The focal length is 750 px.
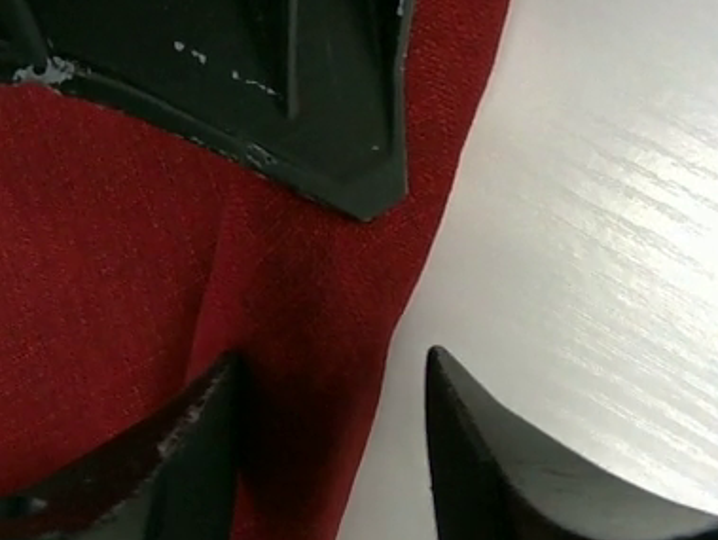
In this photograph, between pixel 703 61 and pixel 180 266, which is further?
pixel 180 266

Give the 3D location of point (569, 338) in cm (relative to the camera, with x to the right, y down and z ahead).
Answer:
(4.4, 1.4, 15.8)

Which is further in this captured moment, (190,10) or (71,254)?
(71,254)

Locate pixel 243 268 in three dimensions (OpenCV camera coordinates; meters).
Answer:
(-0.024, 0.000, 0.155)

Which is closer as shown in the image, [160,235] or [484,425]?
[484,425]

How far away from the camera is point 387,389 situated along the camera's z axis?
0.167 m

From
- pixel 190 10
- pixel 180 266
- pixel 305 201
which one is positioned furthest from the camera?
pixel 180 266

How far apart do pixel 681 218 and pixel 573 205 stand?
21mm

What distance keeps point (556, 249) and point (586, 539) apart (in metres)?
0.103

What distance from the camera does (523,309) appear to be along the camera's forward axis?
0.525 feet

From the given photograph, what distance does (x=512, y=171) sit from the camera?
0.525 feet

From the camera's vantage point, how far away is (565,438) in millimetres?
158

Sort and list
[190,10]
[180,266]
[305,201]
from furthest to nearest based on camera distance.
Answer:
1. [180,266]
2. [305,201]
3. [190,10]

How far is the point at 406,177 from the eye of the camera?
143 millimetres

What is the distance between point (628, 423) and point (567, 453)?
6.6 centimetres

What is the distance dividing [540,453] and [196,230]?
4.15 inches

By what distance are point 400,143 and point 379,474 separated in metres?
0.076

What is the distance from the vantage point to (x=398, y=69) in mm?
124

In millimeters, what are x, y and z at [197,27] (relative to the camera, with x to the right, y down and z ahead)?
(-20, -31, 93)

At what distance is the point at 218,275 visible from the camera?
0.523 ft

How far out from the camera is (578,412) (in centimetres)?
15.8

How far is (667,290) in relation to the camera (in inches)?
6.04

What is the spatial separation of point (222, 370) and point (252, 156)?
4.7 cm
